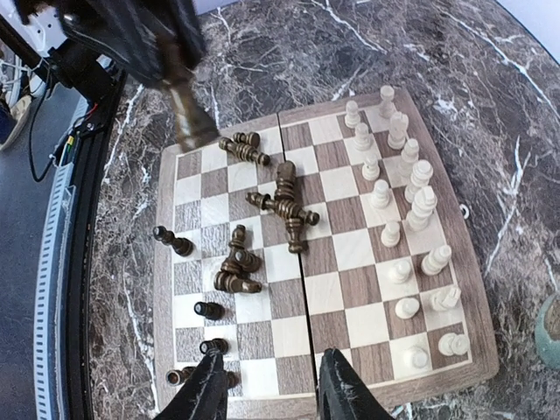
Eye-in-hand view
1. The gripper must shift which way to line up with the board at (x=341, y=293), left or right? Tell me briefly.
The board at (x=341, y=293)? right.
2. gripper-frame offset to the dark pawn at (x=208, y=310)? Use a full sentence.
The gripper should go 50 mm to the left, 79 mm down and 105 mm forward.
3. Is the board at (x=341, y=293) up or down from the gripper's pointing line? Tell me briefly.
The gripper should go down.
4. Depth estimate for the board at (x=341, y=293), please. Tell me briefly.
Looks like 221 mm.
